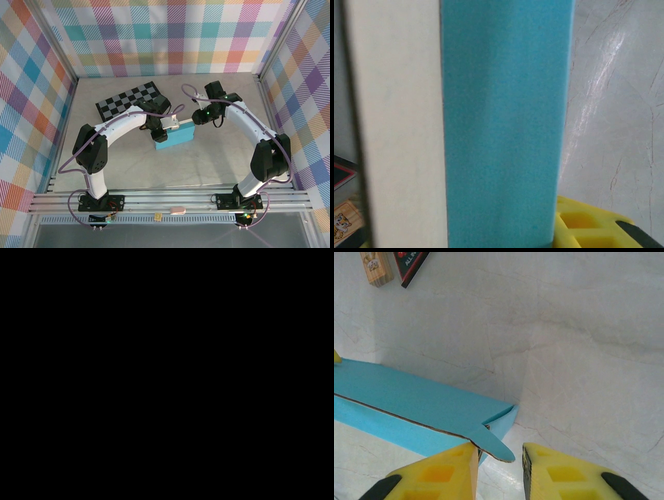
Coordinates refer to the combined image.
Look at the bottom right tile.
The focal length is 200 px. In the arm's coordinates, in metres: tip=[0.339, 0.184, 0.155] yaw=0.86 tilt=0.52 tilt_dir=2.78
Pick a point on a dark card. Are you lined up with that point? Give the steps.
Dark card: pixel (411, 262)
Spot straight below the gripper: (523, 410)
Gap right in the picture ≈ -0.138 m
Gap up in the picture ≈ 0.188 m
Picture right, in the arm's axes = (cos(yaw), sin(yaw)) = (cos(0.86), sin(0.86)) = (0.652, 0.758)
Picture up, in the arm's axes = (-sin(yaw), cos(yaw)) = (-0.758, 0.652)
Move = gap right * picture right + gap up * picture up = -0.138 * (0.652, 0.758) + 0.188 * (-0.758, 0.652) = (-0.232, 0.018) m
New position = tip + move = (0.339, 0.184) + (-0.232, 0.018) = (0.107, 0.202) m
Distance to move = sqrt((-0.232)^2 + 0.018^2) = 0.233 m
Lined up (within 0.02 m)? 0.233 >= 0.02, so no
